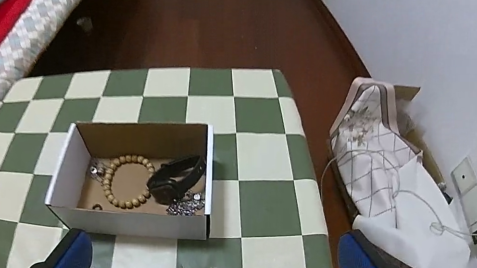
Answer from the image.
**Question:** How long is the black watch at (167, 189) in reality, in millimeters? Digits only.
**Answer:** 77

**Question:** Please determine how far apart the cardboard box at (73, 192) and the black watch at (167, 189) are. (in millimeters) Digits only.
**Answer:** 125

